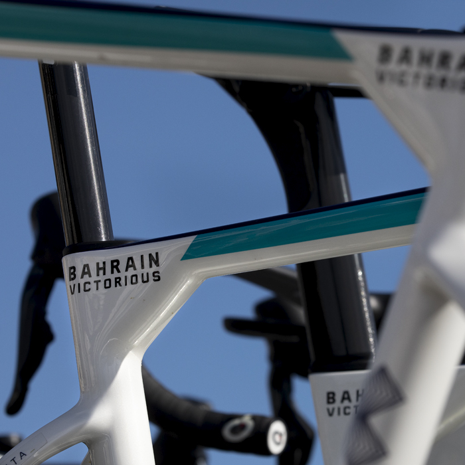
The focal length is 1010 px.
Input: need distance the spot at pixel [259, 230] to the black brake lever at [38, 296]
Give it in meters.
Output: 0.285
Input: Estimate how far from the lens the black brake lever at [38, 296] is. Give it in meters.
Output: 0.708
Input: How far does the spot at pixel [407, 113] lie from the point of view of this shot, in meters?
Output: 0.334
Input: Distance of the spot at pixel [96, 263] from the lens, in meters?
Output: 0.499
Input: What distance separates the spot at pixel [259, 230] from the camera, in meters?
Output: 0.470
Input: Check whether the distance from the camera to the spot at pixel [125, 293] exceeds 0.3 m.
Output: yes
